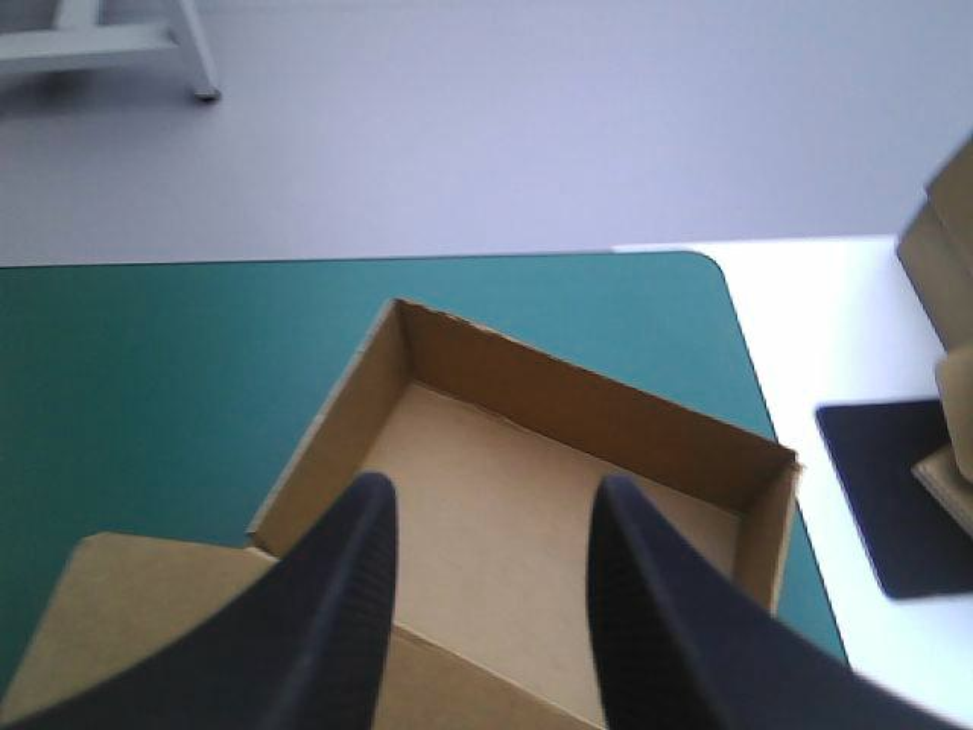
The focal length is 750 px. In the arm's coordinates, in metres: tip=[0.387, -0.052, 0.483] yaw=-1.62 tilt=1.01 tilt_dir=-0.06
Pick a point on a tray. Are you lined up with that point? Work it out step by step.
Tray: at (586, 393)
Where the gripper would land if lowered straight down: below the image
Gap right in the image ≈ 0.074 m
Gap up in the image ≈ 0.229 m
Image right, in the arm's axes = (cos(yaw), sin(yaw)) = (cos(-1.62), sin(-1.62)) = (-0.049, -0.999)
Image up, in the arm's axes = (-sin(yaw), cos(yaw)) = (0.999, -0.049)
Move = gap right × image right + gap up × image up = 0.074 × (-0.049, -0.999) + 0.229 × (0.999, -0.049) = (0.225, -0.085) m
Goal = tip + move = (0.387, -0.052) + (0.225, -0.085) = (0.612, -0.137) m
Distance to move = √(0.225² + (-0.085)²) = 0.241 m
Lined up (within 0.02 m)? 0.241 ≥ 0.02, so no
